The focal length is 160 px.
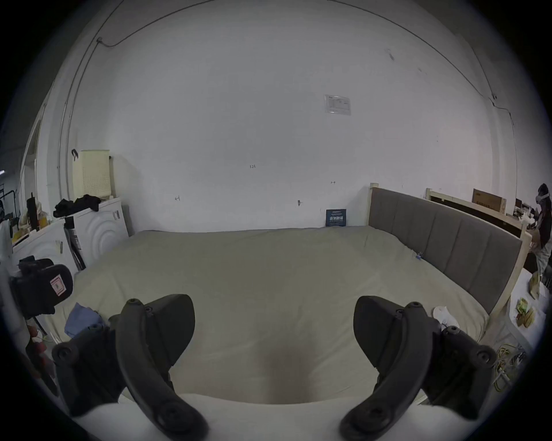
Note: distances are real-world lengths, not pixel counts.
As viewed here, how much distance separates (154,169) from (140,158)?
0.694ft

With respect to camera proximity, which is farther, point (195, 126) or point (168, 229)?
point (168, 229)

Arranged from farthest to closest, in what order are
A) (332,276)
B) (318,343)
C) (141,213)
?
(141,213) → (332,276) → (318,343)

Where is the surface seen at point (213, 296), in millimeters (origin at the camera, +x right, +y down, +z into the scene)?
(-227, 271, 523)

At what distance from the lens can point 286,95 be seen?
0.989 meters

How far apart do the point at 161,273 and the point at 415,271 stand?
3.765ft

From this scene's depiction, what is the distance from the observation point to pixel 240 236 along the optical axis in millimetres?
1081

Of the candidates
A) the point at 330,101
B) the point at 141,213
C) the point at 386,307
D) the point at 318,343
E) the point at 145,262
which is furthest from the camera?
the point at 141,213

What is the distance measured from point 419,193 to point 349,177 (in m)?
0.901

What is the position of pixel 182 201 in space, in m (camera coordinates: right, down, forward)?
(-0.750, -0.156, 1.178)

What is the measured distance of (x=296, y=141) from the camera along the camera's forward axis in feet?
3.590

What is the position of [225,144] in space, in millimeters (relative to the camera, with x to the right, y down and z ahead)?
(-367, -560, 1079)

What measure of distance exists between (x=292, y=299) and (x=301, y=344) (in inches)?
7.14

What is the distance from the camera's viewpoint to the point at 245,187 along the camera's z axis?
1.172 m

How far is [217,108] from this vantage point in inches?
39.18

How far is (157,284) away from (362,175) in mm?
1498

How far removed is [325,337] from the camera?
0.360 m

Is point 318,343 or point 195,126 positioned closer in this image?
point 318,343

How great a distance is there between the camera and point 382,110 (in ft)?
3.331

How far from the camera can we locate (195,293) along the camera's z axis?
0.524 metres

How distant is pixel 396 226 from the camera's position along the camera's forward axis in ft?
2.755

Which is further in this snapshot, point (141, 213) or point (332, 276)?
point (141, 213)

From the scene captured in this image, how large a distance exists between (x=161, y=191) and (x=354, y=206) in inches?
63.81
